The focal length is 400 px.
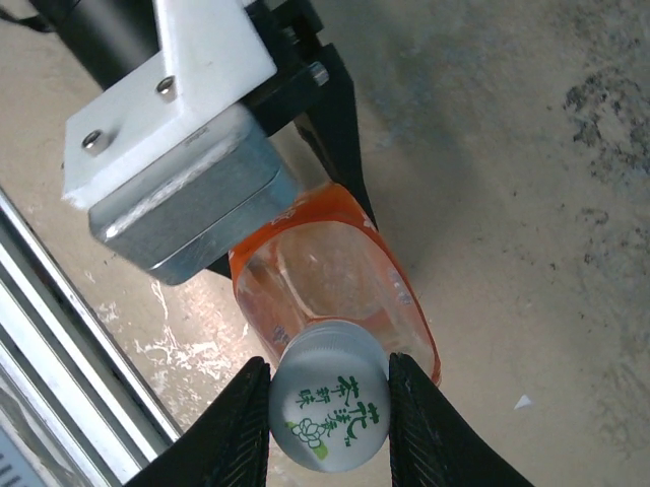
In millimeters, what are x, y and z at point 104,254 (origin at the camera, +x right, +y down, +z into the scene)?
(-165, 10, 296)

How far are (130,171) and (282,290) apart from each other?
0.080m

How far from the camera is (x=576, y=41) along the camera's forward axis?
10.94 inches

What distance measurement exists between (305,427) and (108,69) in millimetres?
129

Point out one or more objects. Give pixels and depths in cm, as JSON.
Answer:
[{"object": "white cap", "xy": [327, 404], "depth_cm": 9.3}]

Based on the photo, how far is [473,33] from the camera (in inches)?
10.95

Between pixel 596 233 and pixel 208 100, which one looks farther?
pixel 596 233

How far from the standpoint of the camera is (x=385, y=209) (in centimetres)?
29.1

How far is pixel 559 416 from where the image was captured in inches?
12.02

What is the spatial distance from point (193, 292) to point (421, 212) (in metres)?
0.180

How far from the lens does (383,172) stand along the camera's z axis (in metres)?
0.288

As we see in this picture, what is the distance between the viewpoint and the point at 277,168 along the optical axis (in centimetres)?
10.2

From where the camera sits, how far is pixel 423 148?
286 millimetres

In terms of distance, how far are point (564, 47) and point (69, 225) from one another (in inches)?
15.01

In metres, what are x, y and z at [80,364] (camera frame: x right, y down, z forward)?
(-0.190, 0.096, 0.307)

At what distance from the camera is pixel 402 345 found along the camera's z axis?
15.9 cm

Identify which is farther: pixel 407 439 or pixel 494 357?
pixel 494 357

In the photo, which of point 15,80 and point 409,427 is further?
point 15,80
